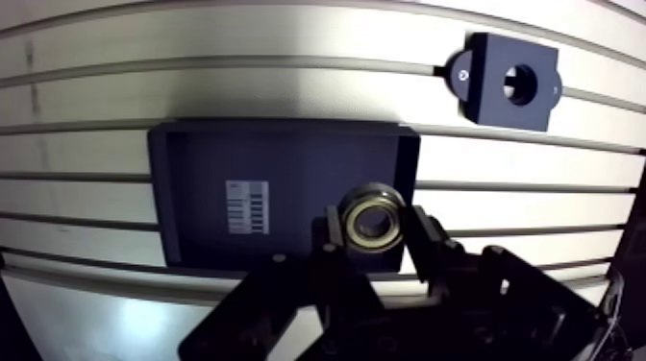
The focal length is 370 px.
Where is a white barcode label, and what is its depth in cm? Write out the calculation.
Position in the image: (247, 206)
Edges: (227, 207), (268, 207)
Span in pixels = 268 − 227 = 41 px
Physical span ≈ 3.6 cm
Distance from the camera = focal length × physical span ÷ span in pixels = 370 × 3.6 ÷ 41 = 32.5 cm
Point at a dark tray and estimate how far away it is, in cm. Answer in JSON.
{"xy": [317, 163], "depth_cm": 30.0}
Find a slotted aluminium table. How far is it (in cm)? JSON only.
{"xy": [288, 91], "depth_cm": 28.4}
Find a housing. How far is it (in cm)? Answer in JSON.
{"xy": [488, 89], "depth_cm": 25.8}
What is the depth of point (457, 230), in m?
0.331
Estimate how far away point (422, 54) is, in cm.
27.2
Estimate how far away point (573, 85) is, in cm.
27.8
